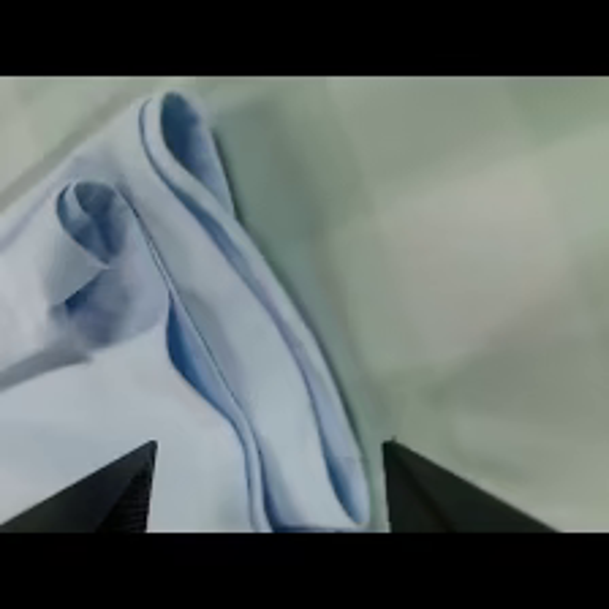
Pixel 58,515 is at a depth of 0.136 meters.
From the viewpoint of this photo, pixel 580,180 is 0.133 meters away.
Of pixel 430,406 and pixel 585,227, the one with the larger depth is pixel 430,406.
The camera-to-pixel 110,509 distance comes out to 0.150 meters.
